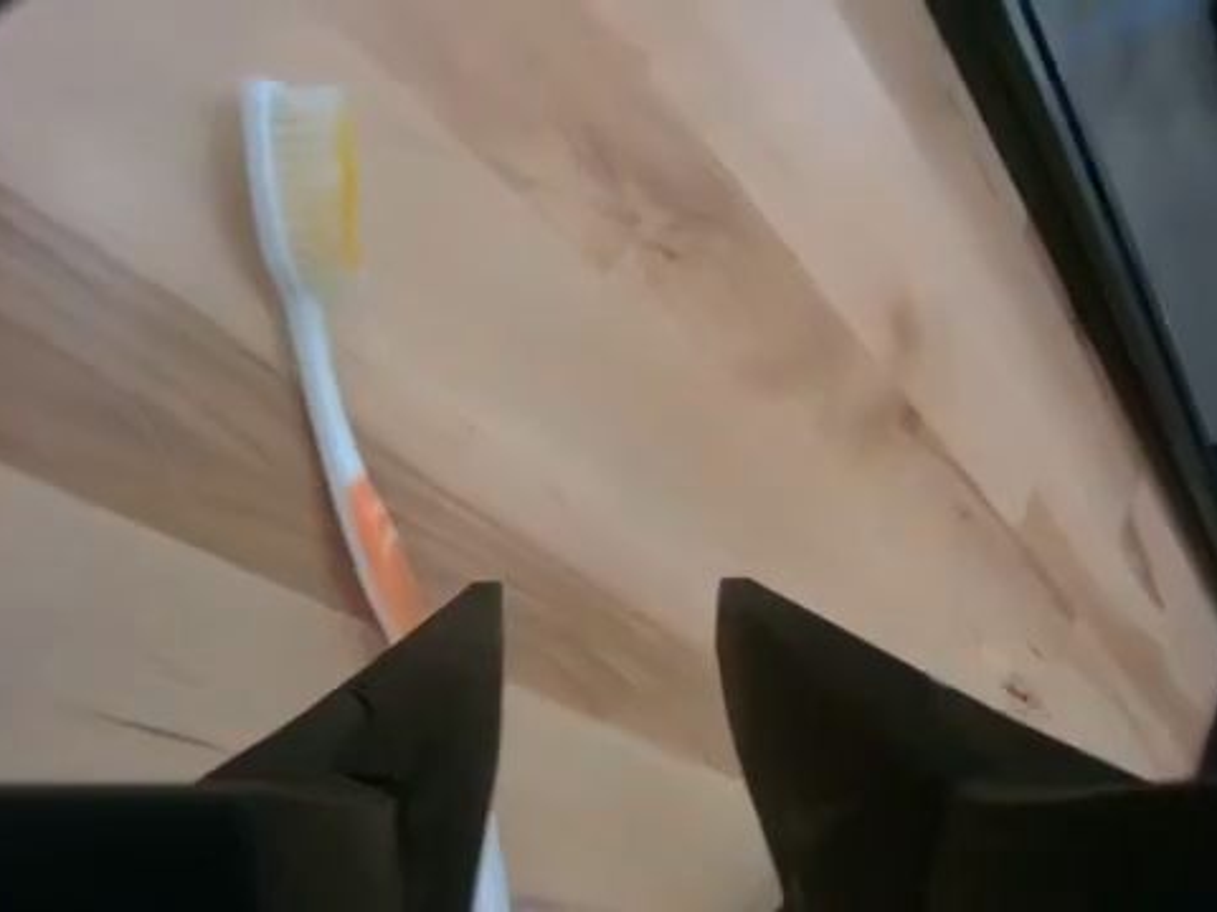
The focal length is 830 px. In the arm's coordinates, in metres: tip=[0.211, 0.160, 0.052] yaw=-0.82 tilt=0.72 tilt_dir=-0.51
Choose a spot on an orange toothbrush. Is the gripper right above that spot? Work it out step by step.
Orange toothbrush: at (330, 381)
Where the gripper would land: (386, 527)
Error right in the picture ≈ -0.010 m
Error up in the picture ≈ 0.029 m
Picture right, in the arm's axes = (cos(yaw), sin(yaw)) = (cos(-0.82), sin(-0.82)) = (0.682, -0.731)
Picture up, in the arm's axes = (-sin(yaw), cos(yaw)) = (0.731, 0.682)
Move = error right × picture right + error up × picture up = -0.010 × (0.682, -0.731) + 0.029 × (0.731, 0.682) = (0.014, 0.027) m
New position = tip + move = (0.211, 0.160) + (0.014, 0.027) = (0.225, 0.187) m
Distance to move = √(0.014² + 0.027²) = 0.030 m
Lined up (within 0.02 m)? 0.030 ≥ 0.02, so no
